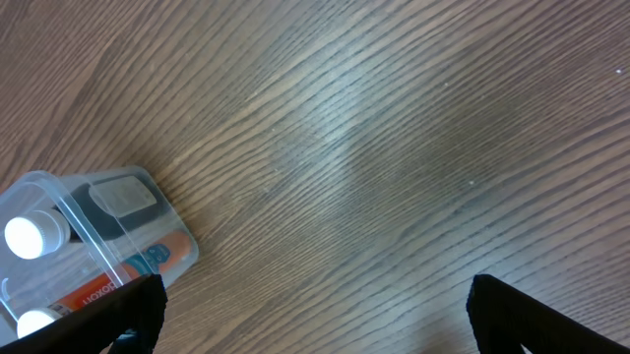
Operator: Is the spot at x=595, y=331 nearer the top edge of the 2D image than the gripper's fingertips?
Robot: Nope.
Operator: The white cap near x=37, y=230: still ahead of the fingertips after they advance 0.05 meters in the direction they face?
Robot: Yep.
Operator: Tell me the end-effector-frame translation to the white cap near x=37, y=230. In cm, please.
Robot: It's 18 centimeters to the left, 5 centimeters down and 10 centimeters forward in the gripper's frame.
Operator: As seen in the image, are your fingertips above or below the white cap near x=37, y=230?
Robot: In the image, the fingertips are below the white cap near x=37, y=230.
